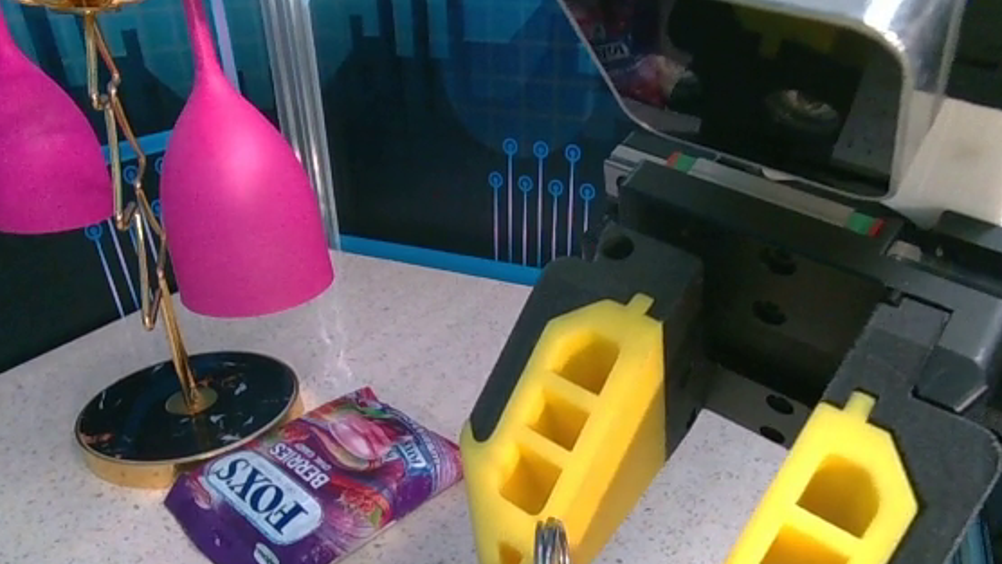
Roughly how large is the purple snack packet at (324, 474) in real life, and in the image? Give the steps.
Actual size ≈ 15.1 cm
Edge pixels: (210, 560), (404, 415)
Size in pixels = √((404 − 210)² + (560 − 415)²) = 242 px
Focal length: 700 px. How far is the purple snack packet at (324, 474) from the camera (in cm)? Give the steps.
Depth = focal length × actual size ÷ size in pixels = 700 × 15.1 ÷ 242 = 43.7 cm
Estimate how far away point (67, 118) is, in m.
0.47
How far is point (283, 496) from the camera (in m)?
0.41
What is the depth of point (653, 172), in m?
0.14
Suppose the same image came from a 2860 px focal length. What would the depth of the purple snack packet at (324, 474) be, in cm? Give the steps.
Depth = focal length × actual size ÷ size in pixels = 2860 × 15.1 ÷ 242 = 178.5 cm
